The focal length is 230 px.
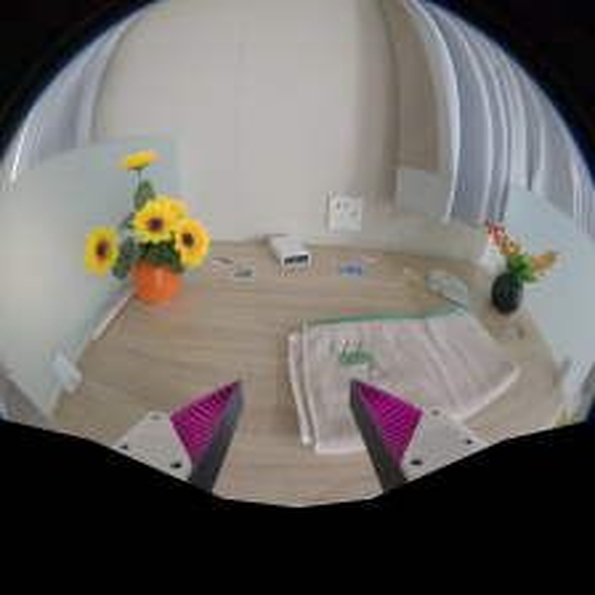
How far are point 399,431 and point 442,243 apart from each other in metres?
0.676

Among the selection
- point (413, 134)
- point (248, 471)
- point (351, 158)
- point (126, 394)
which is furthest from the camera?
point (351, 158)

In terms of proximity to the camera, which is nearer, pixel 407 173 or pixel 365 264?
pixel 407 173

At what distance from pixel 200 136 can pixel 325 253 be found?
0.450 metres

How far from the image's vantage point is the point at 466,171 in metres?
0.383

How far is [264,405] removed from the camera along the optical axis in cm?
24.5

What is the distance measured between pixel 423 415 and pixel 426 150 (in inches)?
19.00

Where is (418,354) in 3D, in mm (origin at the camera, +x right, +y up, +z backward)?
(168, -81, -287)

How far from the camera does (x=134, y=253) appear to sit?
30.1cm

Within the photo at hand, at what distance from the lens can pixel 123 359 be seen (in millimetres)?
267

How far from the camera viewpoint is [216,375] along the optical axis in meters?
0.272

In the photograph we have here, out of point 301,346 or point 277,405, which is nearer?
point 277,405

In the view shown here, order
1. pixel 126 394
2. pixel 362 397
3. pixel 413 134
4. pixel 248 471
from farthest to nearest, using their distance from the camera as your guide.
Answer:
1. pixel 413 134
2. pixel 126 394
3. pixel 248 471
4. pixel 362 397

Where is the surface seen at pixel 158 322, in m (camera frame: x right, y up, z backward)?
(-0.237, -0.044, -0.341)

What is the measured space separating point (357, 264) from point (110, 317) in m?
0.546

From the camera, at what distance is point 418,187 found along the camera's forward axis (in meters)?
0.400

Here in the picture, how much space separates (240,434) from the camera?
0.694 ft

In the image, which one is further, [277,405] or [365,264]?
[365,264]

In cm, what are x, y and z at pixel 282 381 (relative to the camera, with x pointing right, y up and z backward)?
(-1.9, -10.4, -27.4)

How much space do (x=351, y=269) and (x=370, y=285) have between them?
0.232 ft

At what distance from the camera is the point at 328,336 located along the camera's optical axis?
315 mm

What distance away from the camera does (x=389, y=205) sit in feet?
1.777

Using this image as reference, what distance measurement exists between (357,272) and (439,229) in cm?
32.1
